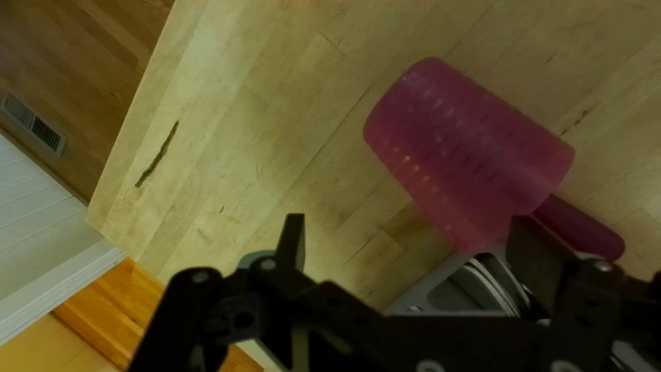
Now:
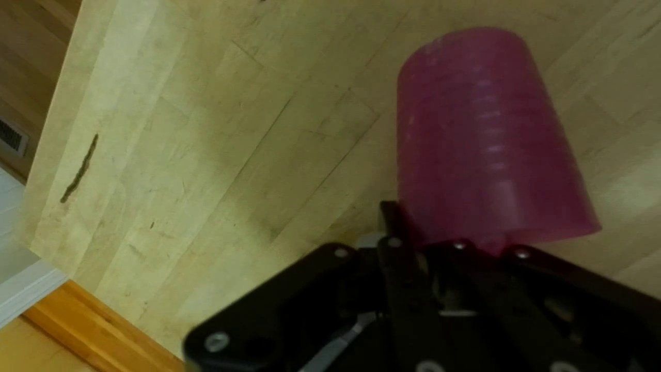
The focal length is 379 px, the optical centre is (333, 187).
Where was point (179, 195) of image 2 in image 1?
[251, 180]
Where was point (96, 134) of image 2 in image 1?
[177, 121]
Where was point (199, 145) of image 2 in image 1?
[276, 132]
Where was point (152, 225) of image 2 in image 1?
[221, 209]
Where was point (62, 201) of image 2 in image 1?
[136, 186]
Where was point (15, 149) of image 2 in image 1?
[54, 149]
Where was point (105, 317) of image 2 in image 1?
[130, 316]
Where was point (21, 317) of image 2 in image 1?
[52, 312]
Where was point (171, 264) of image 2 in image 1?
[236, 248]
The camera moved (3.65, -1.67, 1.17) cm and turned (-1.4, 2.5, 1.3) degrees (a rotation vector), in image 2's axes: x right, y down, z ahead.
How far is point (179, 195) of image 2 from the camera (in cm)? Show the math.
Same point in image 1: (251, 180)
Lens distortion: small
Corrected for the turn = (251, 180) rotated by (1.4, -2.5, -1.3) degrees = (233, 173)
Shift in x = 233 - 179 = 54 px
Pixels from centre = 233 - 333 = -100 px
Depth = (focal length * move right - pixels from centre * move ahead) / shift = (379 * 3.65 - (-100) * 1.17) / 54 = (1383.35 - (-117)) / 54 = 1500.35 / 54 = 27.8 cm
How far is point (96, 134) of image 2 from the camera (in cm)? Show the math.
Same point in image 1: (177, 121)
Lens distortion: small
Corrected for the turn = (177, 121) rotated by (1.4, -2.5, -1.3) degrees = (155, 114)
Shift in x = 155 - 96 = 59 px
Pixels from centre = 155 - 333 = -178 px
Depth = (focal length * move right - pixels from centre * move ahead) / shift = (379 * 3.65 - (-178) * 1.17) / 59 = (1383.35 - (-208.26)) / 59 = 1591.61 / 59 = 27.0 cm
